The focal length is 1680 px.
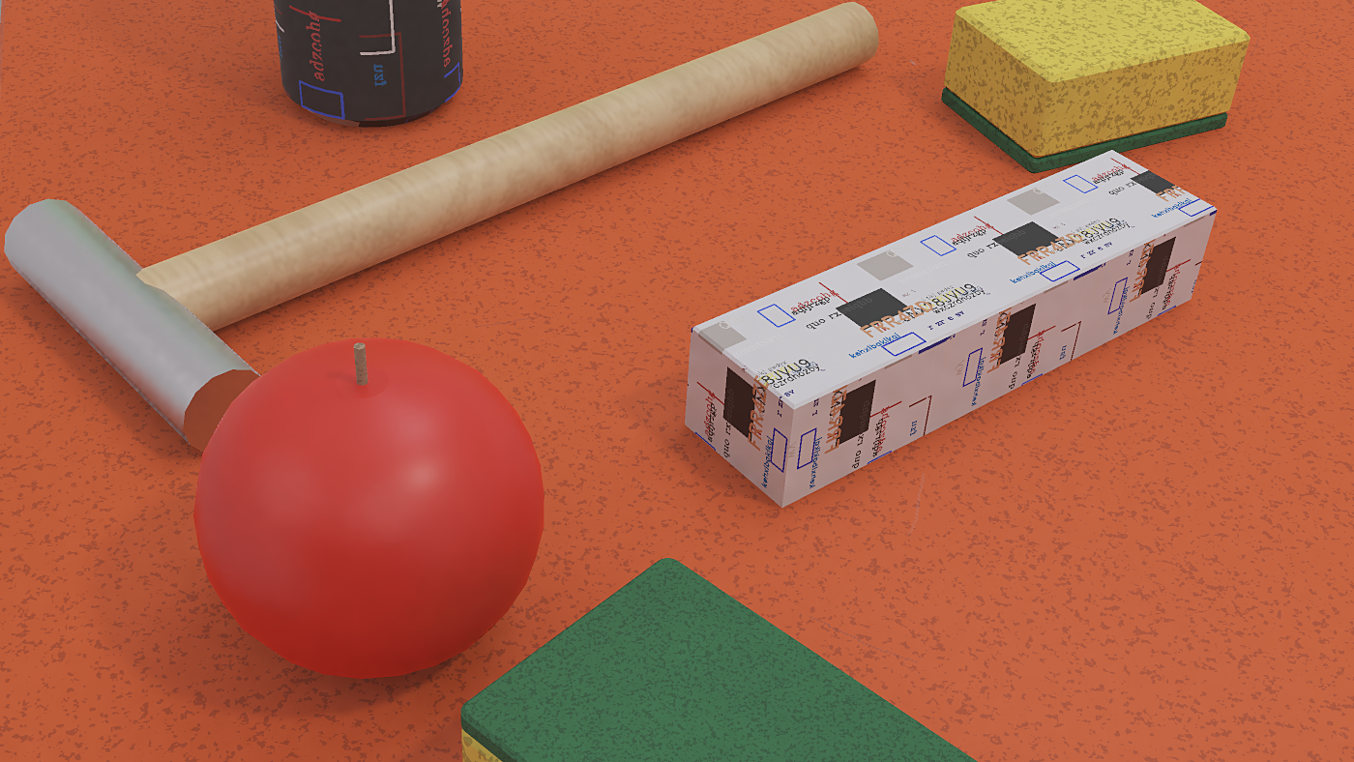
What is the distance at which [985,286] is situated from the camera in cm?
49.1

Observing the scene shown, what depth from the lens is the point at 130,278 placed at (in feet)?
1.61

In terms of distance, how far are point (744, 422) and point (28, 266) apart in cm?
22.5

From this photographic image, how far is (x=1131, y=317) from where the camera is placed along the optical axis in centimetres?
53.5

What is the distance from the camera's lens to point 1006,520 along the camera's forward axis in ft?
1.53

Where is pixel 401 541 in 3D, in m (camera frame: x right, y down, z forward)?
(-0.060, 0.035, 0.364)

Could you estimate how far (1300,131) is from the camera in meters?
0.65

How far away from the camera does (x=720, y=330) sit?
46.8 centimetres

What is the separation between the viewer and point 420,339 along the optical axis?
0.52 m

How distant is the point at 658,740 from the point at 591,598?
0.08 metres

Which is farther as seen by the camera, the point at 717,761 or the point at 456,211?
the point at 456,211

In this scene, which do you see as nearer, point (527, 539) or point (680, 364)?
point (527, 539)

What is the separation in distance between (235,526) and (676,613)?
0.333 ft

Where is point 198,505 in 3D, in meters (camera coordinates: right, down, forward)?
(-0.109, 0.028, 0.384)

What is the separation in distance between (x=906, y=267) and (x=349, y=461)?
0.651ft

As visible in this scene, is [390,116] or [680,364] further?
[390,116]

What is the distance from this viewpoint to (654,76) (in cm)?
60.7

